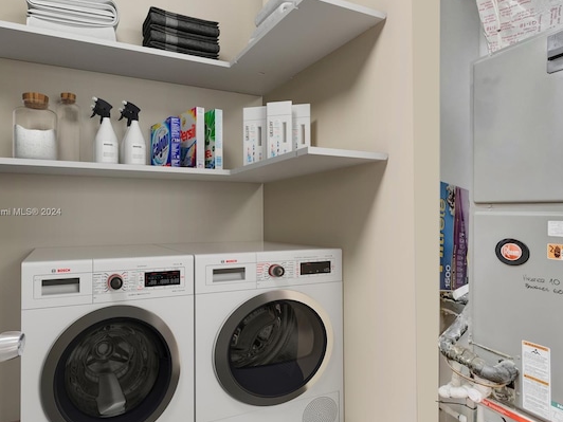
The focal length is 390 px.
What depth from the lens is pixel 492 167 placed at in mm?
1439

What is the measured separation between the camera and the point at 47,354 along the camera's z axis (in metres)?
1.21

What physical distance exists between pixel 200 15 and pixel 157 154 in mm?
899

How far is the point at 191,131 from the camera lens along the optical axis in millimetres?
1886

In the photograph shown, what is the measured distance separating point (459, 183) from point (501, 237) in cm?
126

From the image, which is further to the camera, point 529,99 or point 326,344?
point 326,344

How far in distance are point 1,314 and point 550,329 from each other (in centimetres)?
217

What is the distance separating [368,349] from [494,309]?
0.49m

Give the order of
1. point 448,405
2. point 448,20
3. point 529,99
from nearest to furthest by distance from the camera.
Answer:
point 529,99, point 448,405, point 448,20

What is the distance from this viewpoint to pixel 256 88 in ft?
7.40

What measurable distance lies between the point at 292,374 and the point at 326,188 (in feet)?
2.73

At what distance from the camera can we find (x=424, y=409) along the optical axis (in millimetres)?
1356

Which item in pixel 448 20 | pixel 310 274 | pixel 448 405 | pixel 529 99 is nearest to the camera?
pixel 529 99

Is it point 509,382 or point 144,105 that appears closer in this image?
point 509,382

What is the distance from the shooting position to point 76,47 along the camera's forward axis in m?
1.66

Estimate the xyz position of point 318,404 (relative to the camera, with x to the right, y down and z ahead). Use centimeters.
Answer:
(15, 82, 165)

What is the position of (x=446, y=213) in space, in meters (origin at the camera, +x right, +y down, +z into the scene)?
(1.04, 0.01, 2.51)

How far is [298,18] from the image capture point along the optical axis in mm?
1448

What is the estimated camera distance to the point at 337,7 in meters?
1.37

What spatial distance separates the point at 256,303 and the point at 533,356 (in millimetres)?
960

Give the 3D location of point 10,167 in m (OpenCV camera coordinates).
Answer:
(-1.12, -0.18, 1.56)

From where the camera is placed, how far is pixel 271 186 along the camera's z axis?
7.61 ft

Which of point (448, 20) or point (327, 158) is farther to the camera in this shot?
point (448, 20)
